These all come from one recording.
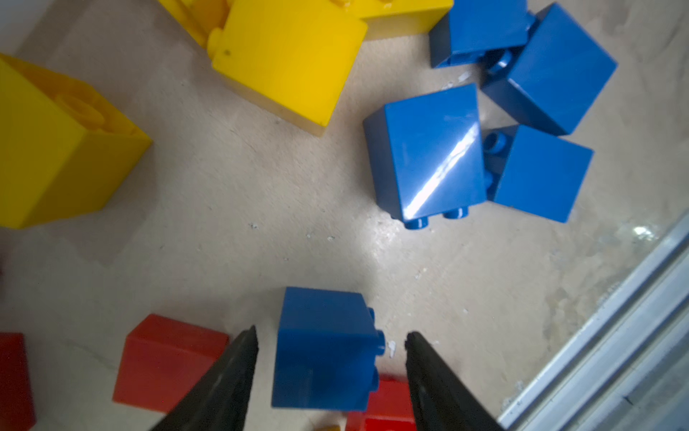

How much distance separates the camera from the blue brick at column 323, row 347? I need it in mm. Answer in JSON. {"answer_mm": 88}
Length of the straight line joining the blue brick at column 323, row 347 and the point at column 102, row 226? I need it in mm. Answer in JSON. {"answer_mm": 106}
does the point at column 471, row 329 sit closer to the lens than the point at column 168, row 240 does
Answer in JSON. {"answer": false}
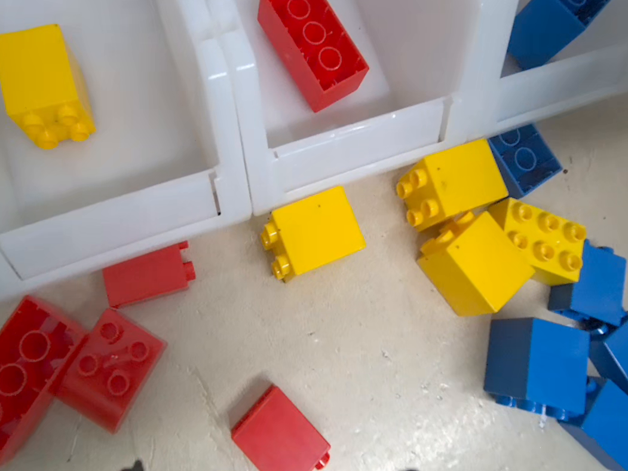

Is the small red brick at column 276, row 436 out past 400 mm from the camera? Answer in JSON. {"answer": false}
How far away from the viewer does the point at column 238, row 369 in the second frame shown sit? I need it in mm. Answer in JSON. {"answer_mm": 199}
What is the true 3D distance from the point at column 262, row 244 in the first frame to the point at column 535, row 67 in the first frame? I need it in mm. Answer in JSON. {"answer_mm": 132}
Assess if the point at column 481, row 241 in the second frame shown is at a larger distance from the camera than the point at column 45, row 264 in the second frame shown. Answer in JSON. {"answer": true}
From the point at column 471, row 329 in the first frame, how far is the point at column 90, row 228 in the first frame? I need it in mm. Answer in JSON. {"answer_mm": 187}
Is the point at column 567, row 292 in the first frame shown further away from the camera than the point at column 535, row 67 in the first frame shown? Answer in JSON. {"answer": true}
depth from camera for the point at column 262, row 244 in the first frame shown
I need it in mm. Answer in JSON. {"answer_mm": 111}
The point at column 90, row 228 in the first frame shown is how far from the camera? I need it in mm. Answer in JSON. {"answer_mm": 104}
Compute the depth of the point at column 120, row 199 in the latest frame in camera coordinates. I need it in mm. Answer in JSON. {"answer_mm": 162}
